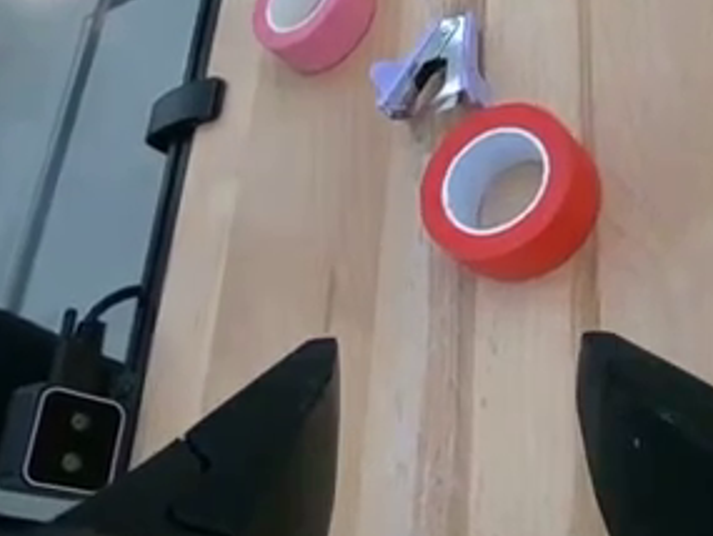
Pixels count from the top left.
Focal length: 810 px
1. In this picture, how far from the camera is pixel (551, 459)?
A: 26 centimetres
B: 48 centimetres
A
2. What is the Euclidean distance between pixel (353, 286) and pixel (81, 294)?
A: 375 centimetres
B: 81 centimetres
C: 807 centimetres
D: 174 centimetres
D
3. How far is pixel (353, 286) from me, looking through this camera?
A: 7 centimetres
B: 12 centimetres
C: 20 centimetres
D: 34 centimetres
D
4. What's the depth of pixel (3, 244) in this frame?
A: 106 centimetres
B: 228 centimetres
B
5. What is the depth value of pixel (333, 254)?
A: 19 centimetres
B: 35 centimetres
B
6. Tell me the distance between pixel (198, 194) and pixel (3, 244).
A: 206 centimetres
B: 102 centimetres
A
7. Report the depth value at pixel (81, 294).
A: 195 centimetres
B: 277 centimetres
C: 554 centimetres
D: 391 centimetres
A
